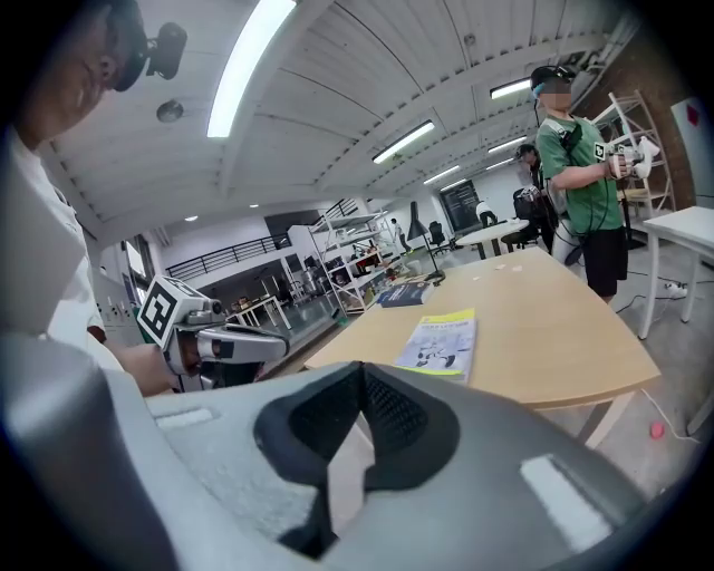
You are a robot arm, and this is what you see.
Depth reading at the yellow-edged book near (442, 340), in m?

0.41

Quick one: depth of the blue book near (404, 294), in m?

0.85

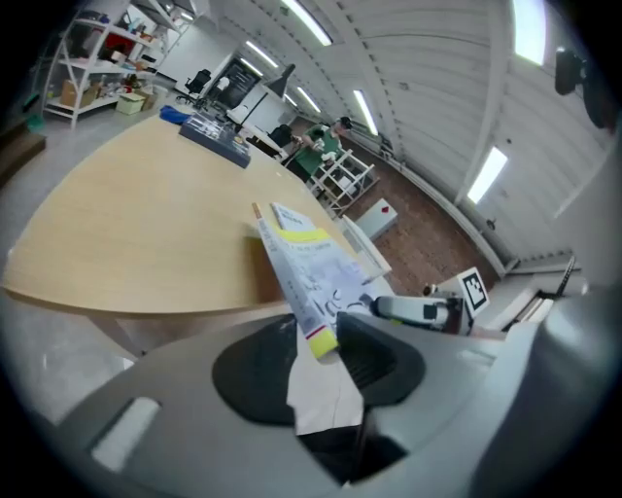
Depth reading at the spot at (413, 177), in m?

2.88

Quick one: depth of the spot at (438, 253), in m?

2.63

